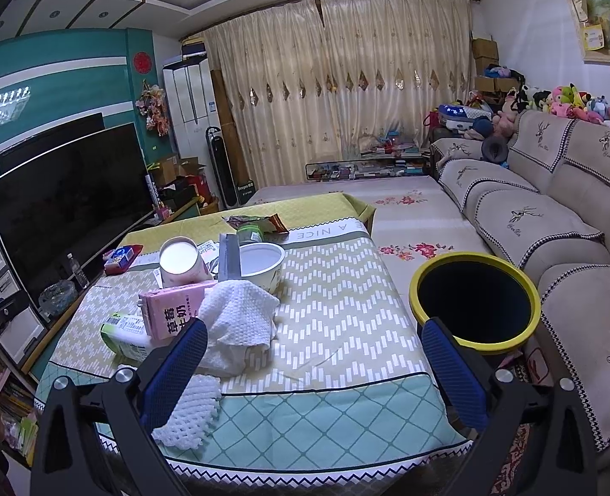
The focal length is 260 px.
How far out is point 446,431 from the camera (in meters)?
0.163

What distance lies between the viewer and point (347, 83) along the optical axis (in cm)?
242.5

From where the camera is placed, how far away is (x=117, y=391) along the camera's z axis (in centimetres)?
5.3

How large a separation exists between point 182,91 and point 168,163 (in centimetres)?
87.9

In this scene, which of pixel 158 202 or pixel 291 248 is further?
pixel 158 202

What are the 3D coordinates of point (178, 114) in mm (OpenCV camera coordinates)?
(-1349, -1397, 2258)

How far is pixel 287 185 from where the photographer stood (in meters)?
2.848

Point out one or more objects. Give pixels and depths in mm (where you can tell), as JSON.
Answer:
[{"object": "beige sofa", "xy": [571, 225]}, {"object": "white bowl", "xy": [261, 263]}, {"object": "cloth", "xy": [236, 314], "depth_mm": 258}, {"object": "pink carton", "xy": [172, 310], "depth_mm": 250}]

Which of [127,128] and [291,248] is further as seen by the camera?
[127,128]

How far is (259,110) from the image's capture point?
269.4 cm

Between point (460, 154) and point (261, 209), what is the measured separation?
6.158ft

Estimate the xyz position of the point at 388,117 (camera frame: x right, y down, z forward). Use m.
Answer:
(0.914, -1.453, 2.543)

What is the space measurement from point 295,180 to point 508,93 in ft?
8.343

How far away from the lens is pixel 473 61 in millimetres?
1854

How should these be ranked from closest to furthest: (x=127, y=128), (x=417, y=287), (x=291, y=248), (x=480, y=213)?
1. (x=417, y=287)
2. (x=291, y=248)
3. (x=480, y=213)
4. (x=127, y=128)

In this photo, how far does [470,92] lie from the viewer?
2010mm

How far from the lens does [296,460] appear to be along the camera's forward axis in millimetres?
169

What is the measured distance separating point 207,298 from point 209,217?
40.2 centimetres
